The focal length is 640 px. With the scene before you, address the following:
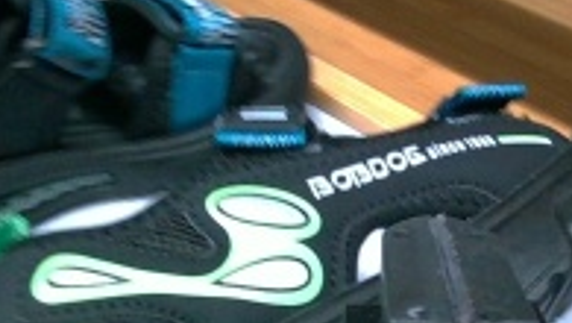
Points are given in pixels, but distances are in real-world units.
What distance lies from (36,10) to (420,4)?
23.5cm

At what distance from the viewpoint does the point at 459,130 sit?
0.203m

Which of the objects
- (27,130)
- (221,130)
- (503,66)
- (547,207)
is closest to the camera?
(547,207)

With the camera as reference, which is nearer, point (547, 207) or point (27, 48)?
point (547, 207)

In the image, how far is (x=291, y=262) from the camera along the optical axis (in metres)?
0.165

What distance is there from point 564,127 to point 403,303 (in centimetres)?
23.1

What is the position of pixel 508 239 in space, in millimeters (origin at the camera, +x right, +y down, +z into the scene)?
(49, 17, 135)

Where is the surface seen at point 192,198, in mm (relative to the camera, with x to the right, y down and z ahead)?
(-25, 10, 180)

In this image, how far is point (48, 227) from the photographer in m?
0.237

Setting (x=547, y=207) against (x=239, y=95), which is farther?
(x=239, y=95)

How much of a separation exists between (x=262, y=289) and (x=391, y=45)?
207mm

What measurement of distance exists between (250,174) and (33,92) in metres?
0.068

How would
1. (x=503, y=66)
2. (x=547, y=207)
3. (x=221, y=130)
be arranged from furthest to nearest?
1. (x=503, y=66)
2. (x=221, y=130)
3. (x=547, y=207)

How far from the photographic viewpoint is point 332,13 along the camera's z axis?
14.13 inches

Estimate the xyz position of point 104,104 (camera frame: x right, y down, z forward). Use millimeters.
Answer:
(-63, -20, 239)

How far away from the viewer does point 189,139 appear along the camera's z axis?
0.775 feet

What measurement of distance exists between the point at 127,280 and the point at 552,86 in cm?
23.3

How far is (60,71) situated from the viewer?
19.6cm

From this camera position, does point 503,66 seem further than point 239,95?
Yes

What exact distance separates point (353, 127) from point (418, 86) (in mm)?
44

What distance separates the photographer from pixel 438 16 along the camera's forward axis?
1.182ft

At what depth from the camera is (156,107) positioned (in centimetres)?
23.3

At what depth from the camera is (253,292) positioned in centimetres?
15.8
